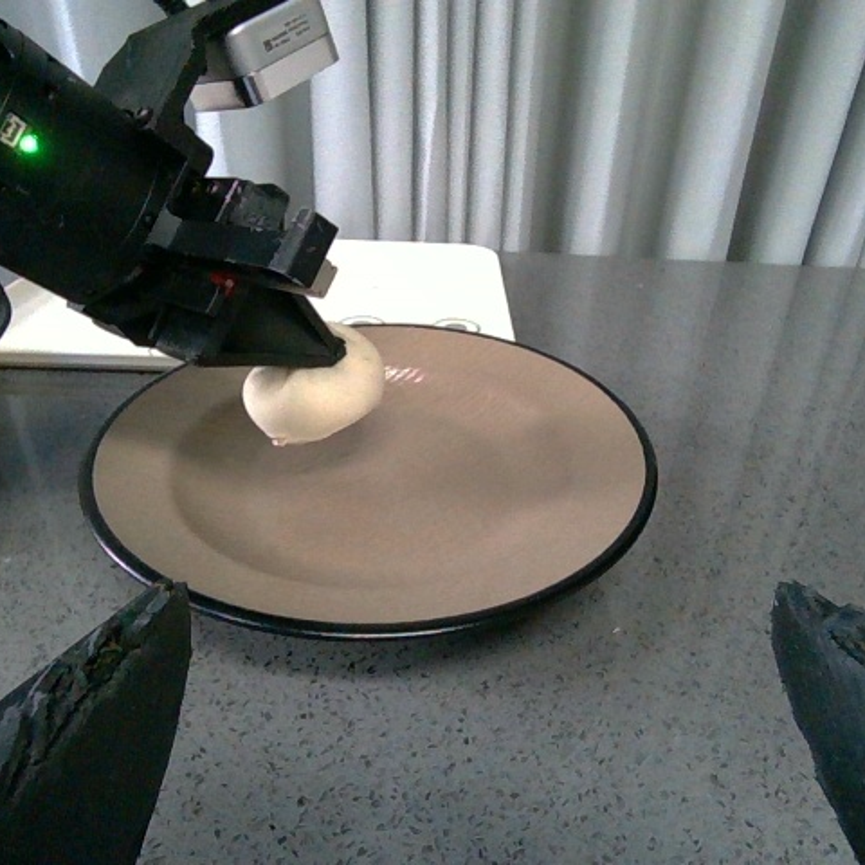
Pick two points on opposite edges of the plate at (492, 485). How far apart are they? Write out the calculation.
True size ~ 21.1 cm
Edge pixels: (81, 482), (655, 482)
Size in pixels = 655 - 81 = 574 px
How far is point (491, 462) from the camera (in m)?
0.322
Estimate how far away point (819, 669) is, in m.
0.089
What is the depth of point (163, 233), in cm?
22.5
